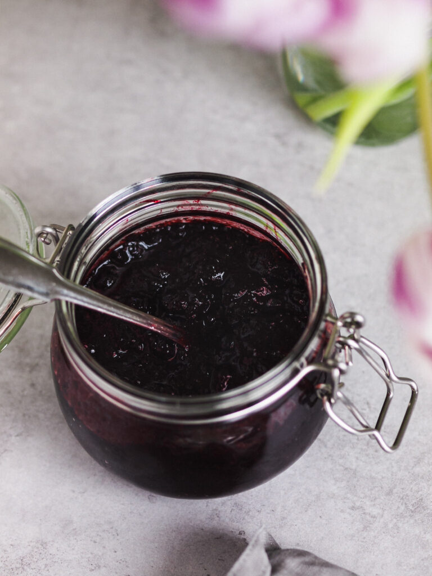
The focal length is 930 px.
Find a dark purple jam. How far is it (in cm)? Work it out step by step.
Position in the image: (200, 301)
Edge pixels: (76, 319), (307, 295)
Span in the image = sqrt((307 - 76)**2 + (319 - 295)**2) = 232 px
True span ~ 8.9 cm
Depth = focal length * true span / span in the image = 930 * 8.9 / 232 = 35.7 cm
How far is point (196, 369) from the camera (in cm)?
34.3
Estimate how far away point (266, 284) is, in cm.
36.3
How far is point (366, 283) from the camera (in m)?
0.447
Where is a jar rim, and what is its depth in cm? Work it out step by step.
Position in the image: (208, 400)
Edge pixels: (180, 415), (198, 174)
Span in the image = sqrt((198 - 180)**2 + (415 - 174)**2) = 242 px
True span ~ 8.4 cm
Depth = focal length * true span / span in the image = 930 * 8.4 / 242 = 32.3 cm
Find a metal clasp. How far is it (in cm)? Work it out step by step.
Position in the image: (341, 366)
Edge pixels: (332, 316), (390, 451)
Span in the image = sqrt((390 - 332)**2 + (451 - 316)**2) = 147 px
True span ~ 5.3 cm
Depth = focal length * true span / span in the image = 930 * 5.3 / 147 = 33.5 cm
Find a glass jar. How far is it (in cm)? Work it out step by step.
Position in the image: (224, 417)
Edge pixels: (138, 184), (259, 481)
Span in the image = sqrt((259 - 138)**2 + (481 - 184)**2) = 321 px
True span ~ 11.6 cm
Depth = focal length * true span / span in the image = 930 * 11.6 / 321 = 33.6 cm
